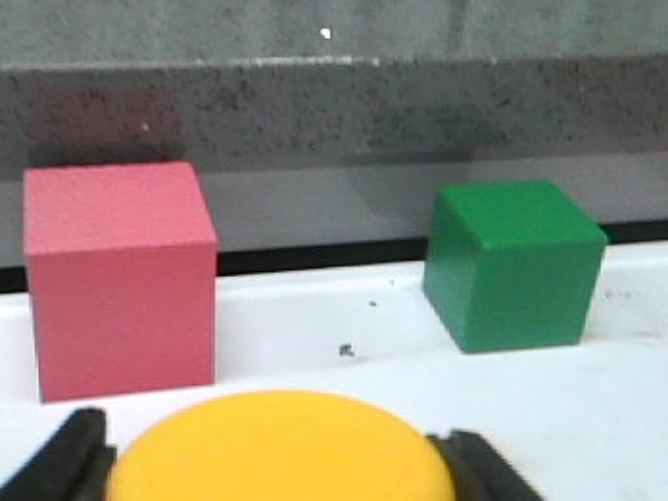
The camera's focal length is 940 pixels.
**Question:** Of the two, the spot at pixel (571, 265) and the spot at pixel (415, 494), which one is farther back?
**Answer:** I think the spot at pixel (571, 265).

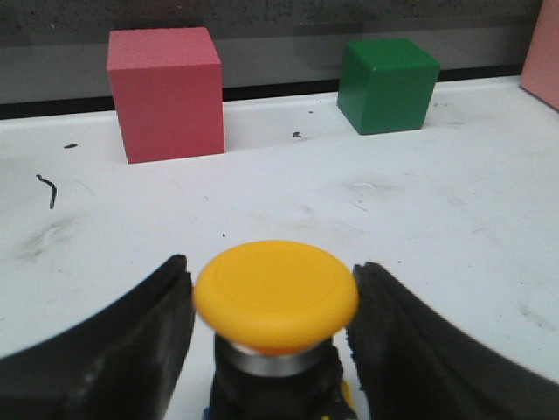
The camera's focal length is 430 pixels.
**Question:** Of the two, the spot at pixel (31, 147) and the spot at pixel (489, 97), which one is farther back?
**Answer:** I think the spot at pixel (489, 97).

